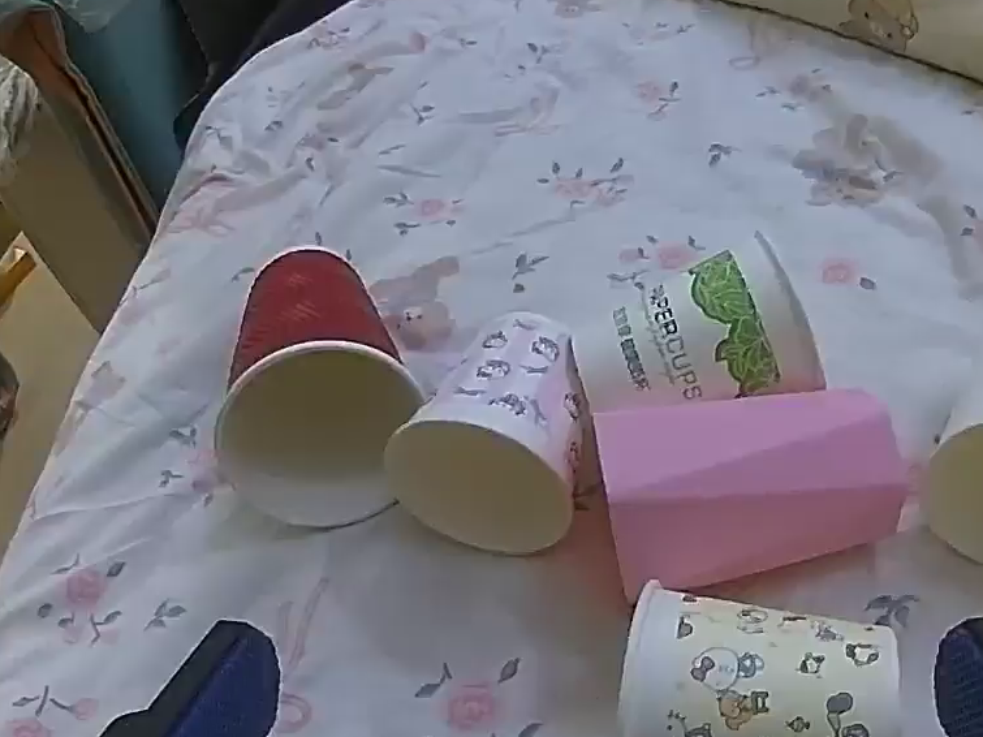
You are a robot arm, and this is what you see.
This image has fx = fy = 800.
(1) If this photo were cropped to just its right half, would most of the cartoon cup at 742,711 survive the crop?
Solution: yes
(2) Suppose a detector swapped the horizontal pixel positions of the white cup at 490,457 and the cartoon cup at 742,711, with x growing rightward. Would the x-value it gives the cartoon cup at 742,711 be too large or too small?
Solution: too small
